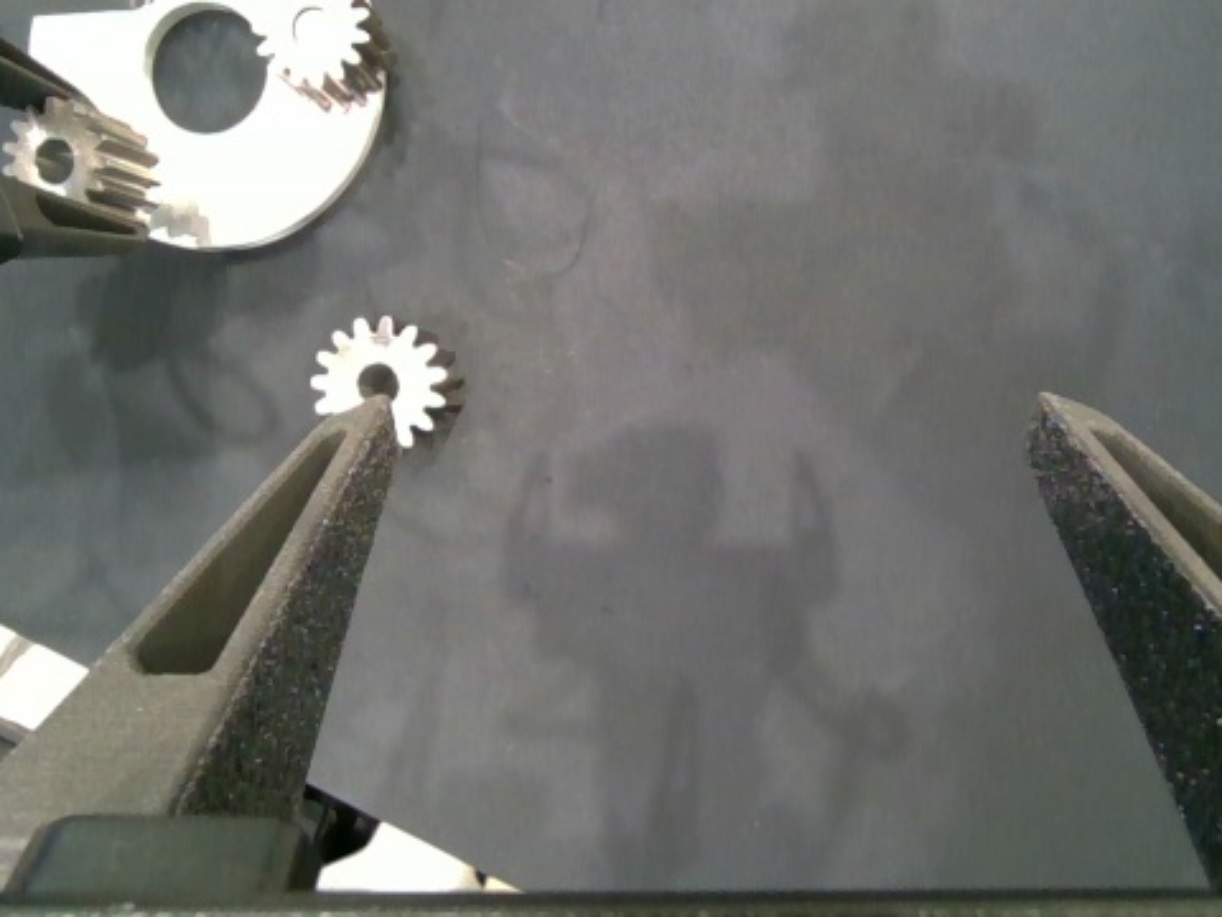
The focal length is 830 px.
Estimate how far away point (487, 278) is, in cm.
33.0
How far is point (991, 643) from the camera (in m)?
0.33
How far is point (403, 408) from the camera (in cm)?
32.1
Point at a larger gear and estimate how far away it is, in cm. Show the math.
Pixel: (327, 49)
Edges: (260, 54), (388, 54)
Size in the image = 388 - 260 = 128 px
Physical size: about 4.7 cm
Distance from the camera = focal length * physical size / size in the image = 830 * 4.7 / 128 = 30.5 cm
